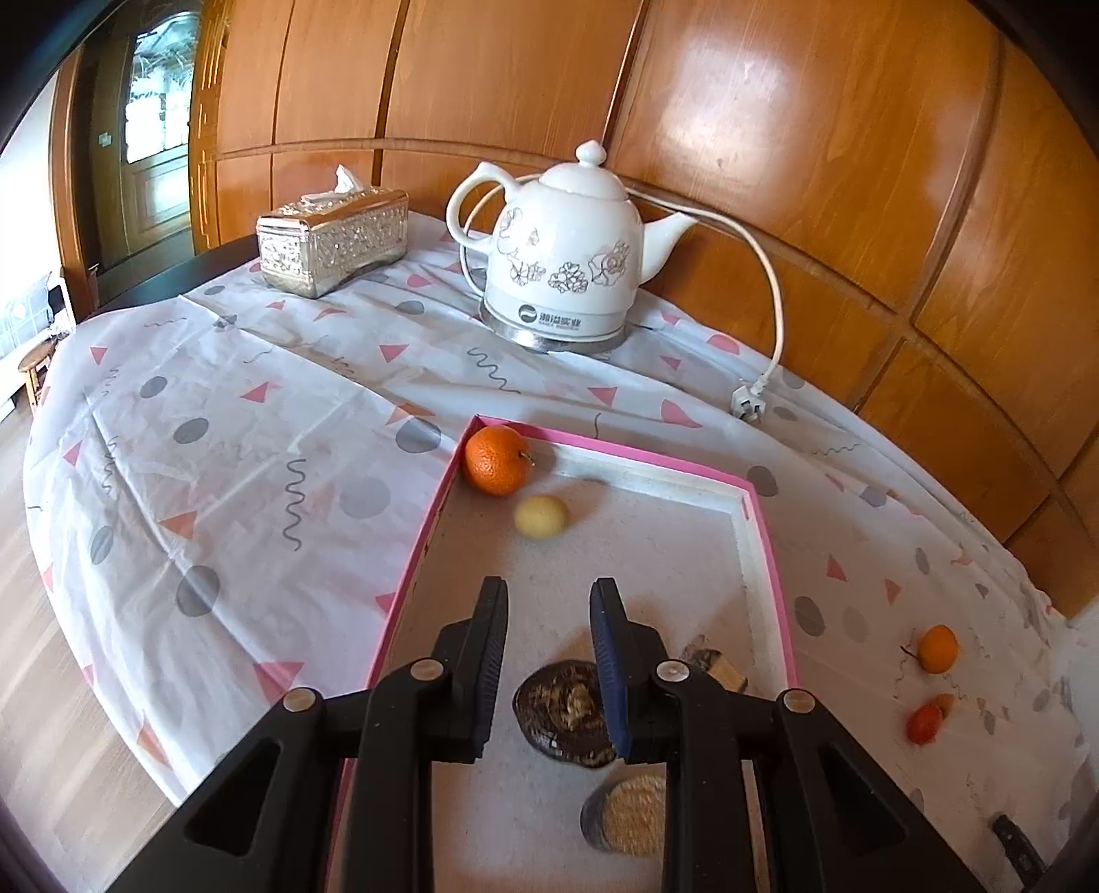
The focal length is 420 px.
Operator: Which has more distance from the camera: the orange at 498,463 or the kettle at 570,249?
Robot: The kettle.
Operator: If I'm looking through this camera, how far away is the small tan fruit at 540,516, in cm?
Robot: Approximately 21.8 cm.
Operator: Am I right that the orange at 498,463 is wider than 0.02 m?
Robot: Yes.
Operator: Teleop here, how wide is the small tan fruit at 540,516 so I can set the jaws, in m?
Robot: Approximately 0.030 m.
